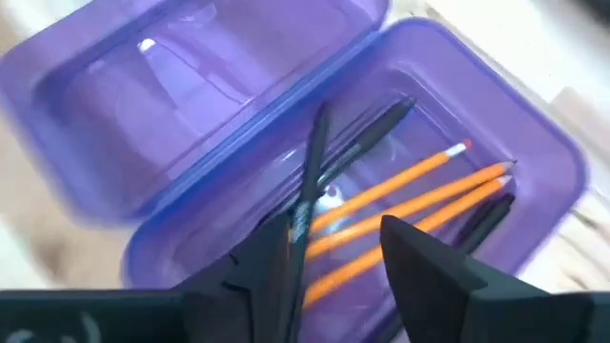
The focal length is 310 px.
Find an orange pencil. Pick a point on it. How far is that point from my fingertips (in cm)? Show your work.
Where the fingertips would meet: at (337, 227), depth ~ 10.9 cm
Orange pencil: at (403, 210), depth ~ 18.4 cm
Ahead = object depth - fingertip depth = 18.4 - 10.9 = 7.5 cm
Right of the fingertips ~ 4.7 cm
Down from the fingertips ~ 0.3 cm
Total distance = sqrt(ahead**2 + right**2 + down**2) = sqrt(7.5**2 + 4.7**2 + 0.3**2) = 8.9 cm
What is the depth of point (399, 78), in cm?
20.8
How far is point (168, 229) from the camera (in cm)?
15.5
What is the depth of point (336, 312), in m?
0.17
